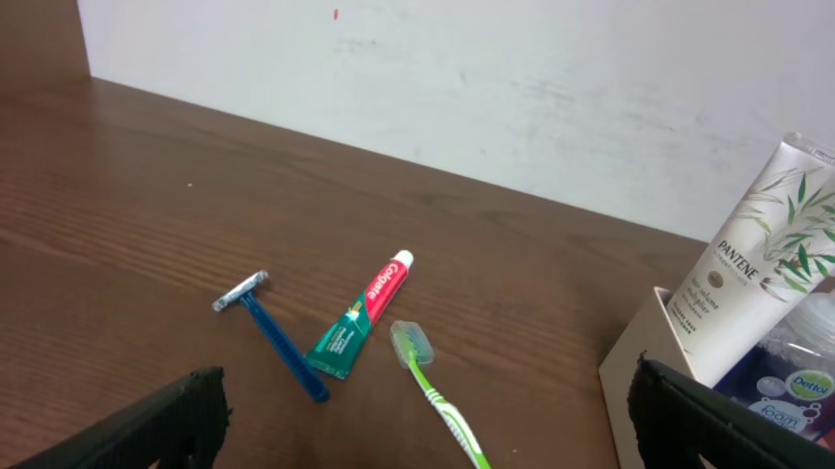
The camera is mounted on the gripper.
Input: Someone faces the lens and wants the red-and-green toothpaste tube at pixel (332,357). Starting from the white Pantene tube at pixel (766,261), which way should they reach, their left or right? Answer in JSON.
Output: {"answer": "right"}
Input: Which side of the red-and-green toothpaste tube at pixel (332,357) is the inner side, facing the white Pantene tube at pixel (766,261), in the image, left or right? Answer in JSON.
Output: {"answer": "right"}
